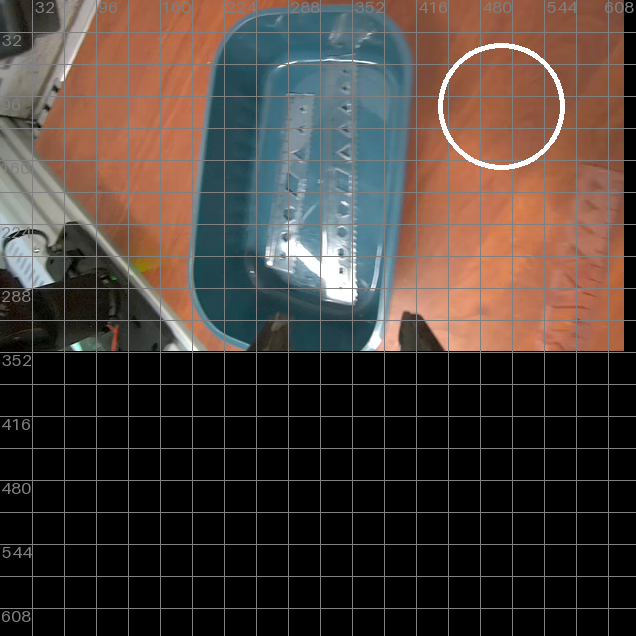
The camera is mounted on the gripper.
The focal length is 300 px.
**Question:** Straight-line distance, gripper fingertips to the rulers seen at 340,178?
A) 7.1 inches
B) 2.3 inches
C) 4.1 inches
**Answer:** A) 7.1 inches

